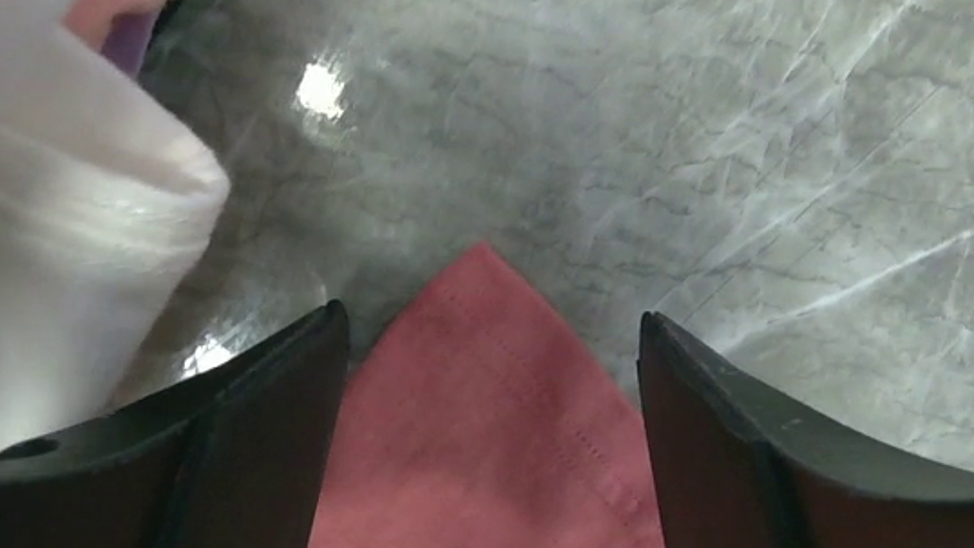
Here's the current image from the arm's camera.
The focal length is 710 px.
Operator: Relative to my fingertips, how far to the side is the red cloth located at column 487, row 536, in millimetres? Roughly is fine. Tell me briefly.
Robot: 1 mm to the left, roughly.
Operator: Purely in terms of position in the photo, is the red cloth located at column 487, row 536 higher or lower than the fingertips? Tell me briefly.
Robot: In the photo, the red cloth located at column 487, row 536 appears lower than the fingertips.
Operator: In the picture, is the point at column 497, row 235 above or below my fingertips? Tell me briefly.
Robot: The point at column 497, row 235 appears above the fingertips in the picture.
